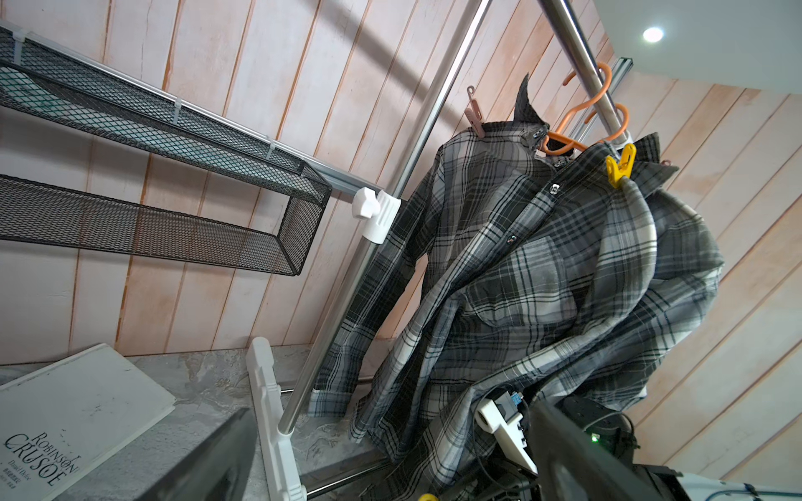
1. Checking alignment with the yellow clothespin at pixel (619, 171): does the arm go left or right?
right
2. Does the TCP fall short of the yellow clothespin at pixel (619, 171) after 0.58m along its heading? Return a boolean.
false
3. Up or down, and how much, to bring the fingers in line with the yellow clothespin at pixel (619, 171) in the wrist camera picture in meters?
up by 0.024m
